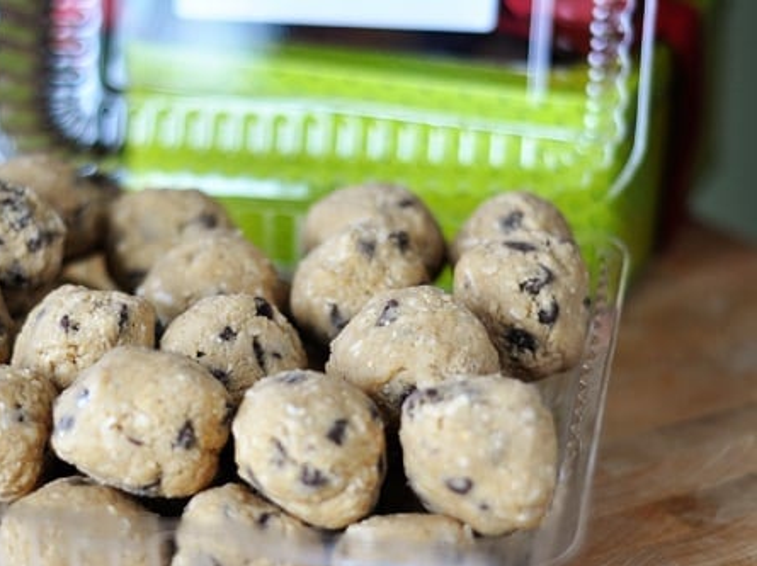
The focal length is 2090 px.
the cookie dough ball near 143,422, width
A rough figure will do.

4 cm.

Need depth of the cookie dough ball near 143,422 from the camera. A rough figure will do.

44 cm.

